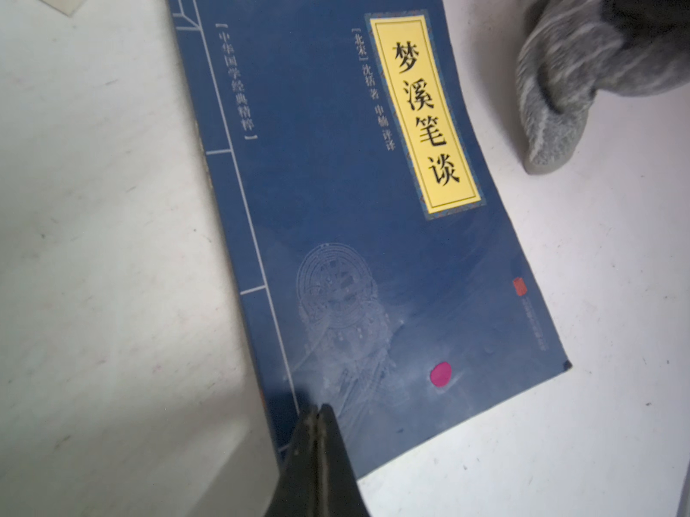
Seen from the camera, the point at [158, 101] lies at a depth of 10.5cm.
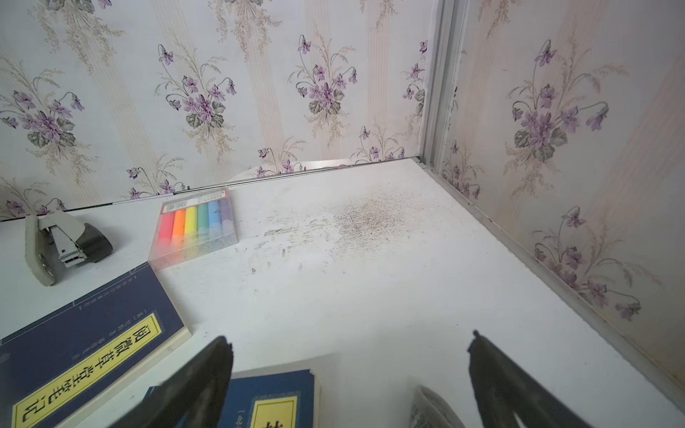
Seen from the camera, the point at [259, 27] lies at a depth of 38.1cm.
